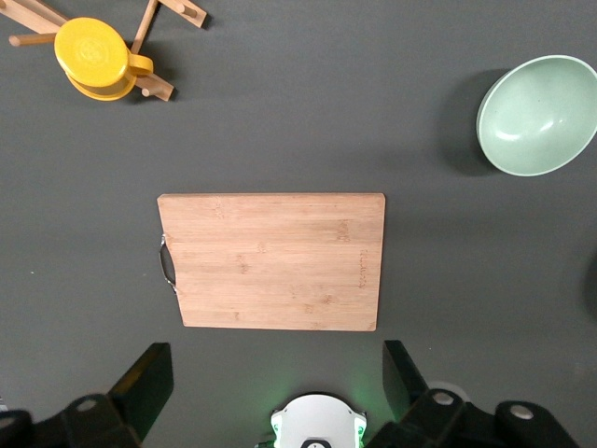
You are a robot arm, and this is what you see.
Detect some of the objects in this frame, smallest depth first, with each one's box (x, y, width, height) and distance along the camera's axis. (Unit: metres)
1. yellow mug: [54, 17, 99, 84]; 0.369 m
2. light green bowl: [477, 55, 120, 121]; 0.448 m
3. wooden cutting board: [158, 193, 227, 138]; 0.556 m

